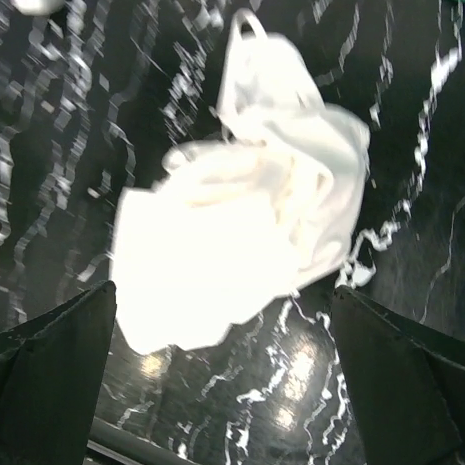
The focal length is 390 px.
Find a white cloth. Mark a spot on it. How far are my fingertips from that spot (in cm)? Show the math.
Where the fingertips would meet: at (220, 295), depth ~ 14.9 cm
White cloth: at (251, 217), depth ~ 25.5 cm
Forward = object depth - fingertip depth = 25.5 - 14.9 = 10.6 cm
Right of the fingertips ~ 1.9 cm
Down from the fingertips ~ -3.7 cm
Distance = sqrt(forward**2 + right**2 + down**2) = sqrt(10.6**2 + 1.9**2 + (-3.7)**2) = 11.4 cm
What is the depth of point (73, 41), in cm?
34.1
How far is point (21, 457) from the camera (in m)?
0.082
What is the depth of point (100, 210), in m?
0.343
